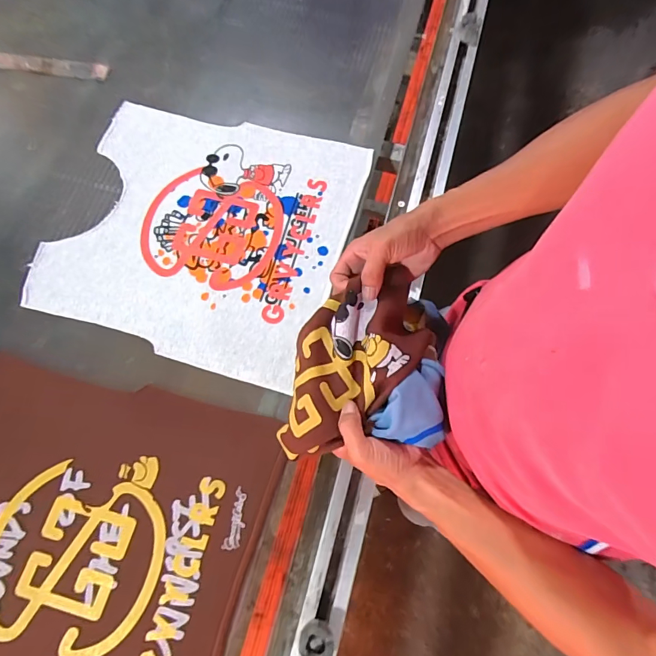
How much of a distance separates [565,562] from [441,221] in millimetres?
353

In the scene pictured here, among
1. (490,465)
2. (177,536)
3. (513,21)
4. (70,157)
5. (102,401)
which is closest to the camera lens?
(490,465)

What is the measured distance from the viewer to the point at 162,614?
49.5 cm

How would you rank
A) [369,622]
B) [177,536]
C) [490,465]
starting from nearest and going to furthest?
[490,465]
[177,536]
[369,622]

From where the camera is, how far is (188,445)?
22.10 inches

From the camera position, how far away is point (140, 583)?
1.663 feet

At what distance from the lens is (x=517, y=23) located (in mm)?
1696

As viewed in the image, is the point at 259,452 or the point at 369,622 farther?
the point at 369,622

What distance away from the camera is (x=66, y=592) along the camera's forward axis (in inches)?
19.68

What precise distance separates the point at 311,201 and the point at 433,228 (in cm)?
27.9

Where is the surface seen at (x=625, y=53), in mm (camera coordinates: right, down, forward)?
(1186, -1096, 1649)

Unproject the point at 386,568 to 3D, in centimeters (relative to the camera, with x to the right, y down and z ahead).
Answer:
(16.8, 68.8, 118.0)

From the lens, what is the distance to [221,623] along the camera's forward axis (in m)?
0.500

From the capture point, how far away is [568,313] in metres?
0.257

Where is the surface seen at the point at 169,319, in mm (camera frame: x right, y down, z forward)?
(-236, -13, 616)

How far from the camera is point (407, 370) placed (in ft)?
1.453

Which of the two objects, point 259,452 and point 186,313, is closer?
point 259,452

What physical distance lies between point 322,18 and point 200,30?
243mm

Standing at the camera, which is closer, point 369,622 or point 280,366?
point 280,366

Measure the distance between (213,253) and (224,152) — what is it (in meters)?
0.194

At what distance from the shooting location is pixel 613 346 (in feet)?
0.741

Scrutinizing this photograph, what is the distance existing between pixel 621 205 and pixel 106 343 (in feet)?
2.025

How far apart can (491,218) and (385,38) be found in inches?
22.29
